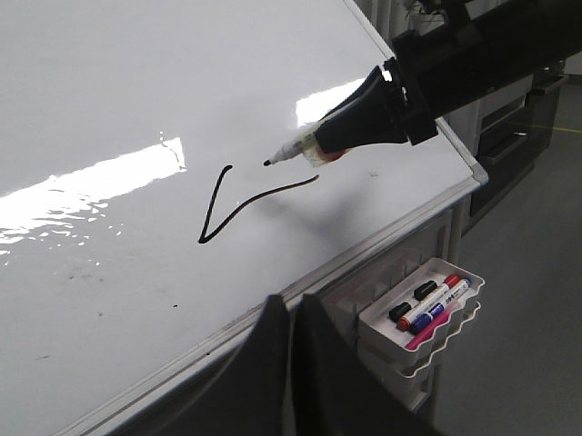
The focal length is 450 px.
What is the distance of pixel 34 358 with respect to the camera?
0.285 meters

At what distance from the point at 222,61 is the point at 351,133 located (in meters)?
0.196

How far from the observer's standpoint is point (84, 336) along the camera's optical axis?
0.997 ft

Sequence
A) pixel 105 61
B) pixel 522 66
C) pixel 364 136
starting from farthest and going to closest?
pixel 105 61
pixel 364 136
pixel 522 66

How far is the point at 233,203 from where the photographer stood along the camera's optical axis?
410 millimetres

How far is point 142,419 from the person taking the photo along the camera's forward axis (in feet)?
1.001

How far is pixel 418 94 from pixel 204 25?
28.3cm

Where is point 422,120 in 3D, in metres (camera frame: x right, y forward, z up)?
(0.086, 0.296, 0.052)

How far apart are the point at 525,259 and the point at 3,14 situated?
6.667 feet

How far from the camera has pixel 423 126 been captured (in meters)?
0.298

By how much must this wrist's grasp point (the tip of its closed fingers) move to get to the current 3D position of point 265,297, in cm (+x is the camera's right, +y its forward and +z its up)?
(-2.2, 26.5, -5.0)

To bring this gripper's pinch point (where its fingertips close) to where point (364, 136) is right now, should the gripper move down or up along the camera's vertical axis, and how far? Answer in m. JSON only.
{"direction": "up", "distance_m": 0.084}

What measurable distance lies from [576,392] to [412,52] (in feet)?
4.656

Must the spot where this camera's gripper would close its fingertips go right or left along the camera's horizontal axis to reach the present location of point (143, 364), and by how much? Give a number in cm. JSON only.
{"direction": "left", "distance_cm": 10.3}

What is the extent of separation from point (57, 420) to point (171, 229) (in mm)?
151

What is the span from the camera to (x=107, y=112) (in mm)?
387

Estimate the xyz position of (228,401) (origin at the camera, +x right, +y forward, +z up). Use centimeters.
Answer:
(-0.9, 6.8, -3.0)

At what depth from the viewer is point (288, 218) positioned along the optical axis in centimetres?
43.2

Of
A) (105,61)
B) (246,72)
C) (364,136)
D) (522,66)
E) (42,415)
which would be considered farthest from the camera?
(246,72)

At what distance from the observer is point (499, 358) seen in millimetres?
1455

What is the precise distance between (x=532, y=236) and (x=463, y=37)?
2.058 meters

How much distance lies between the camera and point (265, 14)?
54.9 centimetres

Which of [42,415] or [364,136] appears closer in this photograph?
[42,415]

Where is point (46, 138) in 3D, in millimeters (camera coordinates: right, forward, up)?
(-190, 351, 48)

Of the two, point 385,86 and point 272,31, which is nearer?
point 385,86

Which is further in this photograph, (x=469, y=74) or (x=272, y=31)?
(x=272, y=31)

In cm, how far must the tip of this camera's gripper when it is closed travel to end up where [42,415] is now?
23.9
